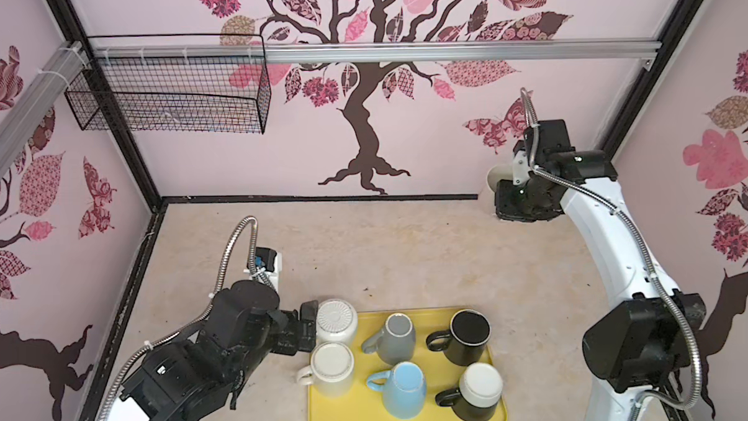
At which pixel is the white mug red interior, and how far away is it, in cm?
(330, 364), 85.1 cm
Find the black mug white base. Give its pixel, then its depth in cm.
(475, 399), 79.7 cm
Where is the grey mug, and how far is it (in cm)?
(395, 344), 86.8 cm
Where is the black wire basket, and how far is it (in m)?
(153, 77), 0.960 m
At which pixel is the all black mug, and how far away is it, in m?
(464, 341), 0.861 m
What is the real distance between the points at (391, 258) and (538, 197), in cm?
46.9
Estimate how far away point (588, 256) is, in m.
1.113
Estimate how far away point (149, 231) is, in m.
1.228
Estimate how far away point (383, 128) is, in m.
1.128
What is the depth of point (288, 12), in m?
0.902
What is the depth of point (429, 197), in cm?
125.4
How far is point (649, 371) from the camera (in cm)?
54.2
